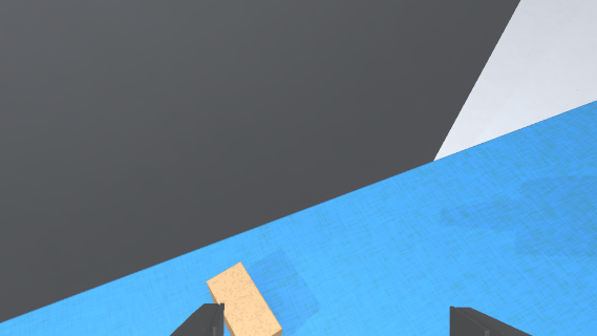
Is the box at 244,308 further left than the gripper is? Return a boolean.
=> true
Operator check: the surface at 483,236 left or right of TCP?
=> right
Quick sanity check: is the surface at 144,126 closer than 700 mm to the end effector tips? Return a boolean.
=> true
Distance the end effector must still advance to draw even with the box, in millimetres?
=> 182 mm
